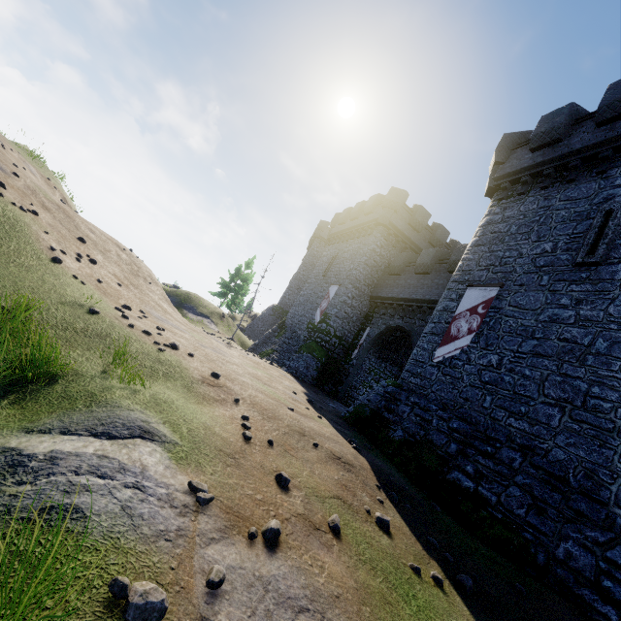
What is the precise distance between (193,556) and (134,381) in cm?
405

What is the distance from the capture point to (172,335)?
1083 centimetres

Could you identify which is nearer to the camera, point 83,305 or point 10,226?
point 83,305

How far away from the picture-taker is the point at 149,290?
15789 millimetres

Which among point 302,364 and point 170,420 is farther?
point 302,364

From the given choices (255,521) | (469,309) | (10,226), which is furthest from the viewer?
(469,309)

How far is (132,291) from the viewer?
44.0 feet

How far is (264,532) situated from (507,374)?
32.6ft

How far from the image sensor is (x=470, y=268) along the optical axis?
14805 mm

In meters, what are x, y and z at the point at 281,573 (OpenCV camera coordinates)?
(-0.34, 3.14, 3.70)

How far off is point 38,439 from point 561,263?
1484 centimetres

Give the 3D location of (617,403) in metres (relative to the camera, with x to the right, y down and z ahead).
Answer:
(7.91, 2.39, 8.00)

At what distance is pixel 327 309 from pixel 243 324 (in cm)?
2982

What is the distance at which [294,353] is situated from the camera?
2520 centimetres

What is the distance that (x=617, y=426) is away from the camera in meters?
7.77

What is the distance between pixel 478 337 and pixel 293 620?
11672 millimetres

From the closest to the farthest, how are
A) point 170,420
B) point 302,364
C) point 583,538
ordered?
1. point 170,420
2. point 583,538
3. point 302,364

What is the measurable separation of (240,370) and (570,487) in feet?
33.7

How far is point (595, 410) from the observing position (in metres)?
8.27

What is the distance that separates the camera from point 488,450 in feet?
31.6

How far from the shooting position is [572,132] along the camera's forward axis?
13.4 metres

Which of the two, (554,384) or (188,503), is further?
(554,384)

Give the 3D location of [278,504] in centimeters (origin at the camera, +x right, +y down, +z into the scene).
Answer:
(-50, 305, 489)
